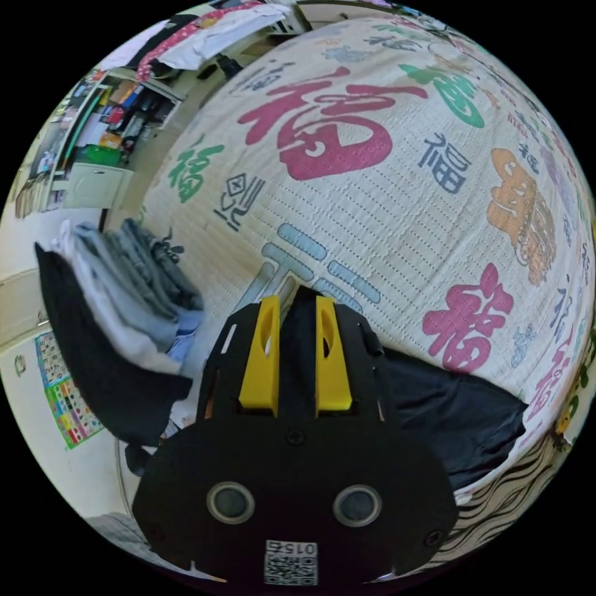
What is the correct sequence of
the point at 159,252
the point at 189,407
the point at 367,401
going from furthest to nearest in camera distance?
the point at 189,407 > the point at 159,252 > the point at 367,401

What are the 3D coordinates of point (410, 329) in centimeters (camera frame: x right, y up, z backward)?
(8.6, -2.0, -11.9)

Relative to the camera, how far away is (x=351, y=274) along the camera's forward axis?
0.125 meters

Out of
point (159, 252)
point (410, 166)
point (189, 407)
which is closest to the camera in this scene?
point (410, 166)

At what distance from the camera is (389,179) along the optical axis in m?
0.100

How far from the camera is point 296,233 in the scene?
0.130 m

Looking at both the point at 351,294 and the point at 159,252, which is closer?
the point at 351,294

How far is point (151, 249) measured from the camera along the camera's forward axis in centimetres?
17.1

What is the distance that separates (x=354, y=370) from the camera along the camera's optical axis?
0.069 m

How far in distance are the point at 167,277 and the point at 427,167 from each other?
0.901 feet

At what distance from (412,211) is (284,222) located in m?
0.098

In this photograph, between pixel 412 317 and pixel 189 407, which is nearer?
pixel 412 317

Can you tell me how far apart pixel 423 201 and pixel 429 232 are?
0.024 meters

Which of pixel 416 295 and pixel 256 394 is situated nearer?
pixel 256 394

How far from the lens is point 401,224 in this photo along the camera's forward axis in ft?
0.347

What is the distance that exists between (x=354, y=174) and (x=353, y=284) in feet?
0.277

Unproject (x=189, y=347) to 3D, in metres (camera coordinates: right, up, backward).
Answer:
(-0.142, -0.056, -0.193)

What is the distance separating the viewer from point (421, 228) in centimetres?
10.2

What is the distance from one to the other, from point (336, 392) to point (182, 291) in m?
0.185

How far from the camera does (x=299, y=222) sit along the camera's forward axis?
12.7 centimetres

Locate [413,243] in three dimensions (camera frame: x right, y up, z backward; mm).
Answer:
(82, 43, -106)

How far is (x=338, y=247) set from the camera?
0.123 metres

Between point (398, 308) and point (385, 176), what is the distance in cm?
10.0
